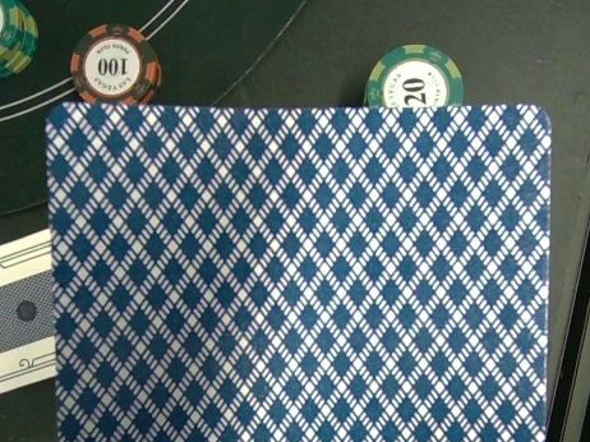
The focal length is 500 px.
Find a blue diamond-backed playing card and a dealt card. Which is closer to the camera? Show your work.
Blue diamond-backed playing card: at (300, 293), depth ~ 6.2 cm
Dealt card: at (0, 286), depth ~ 22.5 cm
Depths: 6.2 < 22.5
Closer to the camera: blue diamond-backed playing card
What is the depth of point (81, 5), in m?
0.241
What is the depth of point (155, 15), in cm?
23.9
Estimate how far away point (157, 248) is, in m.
0.061
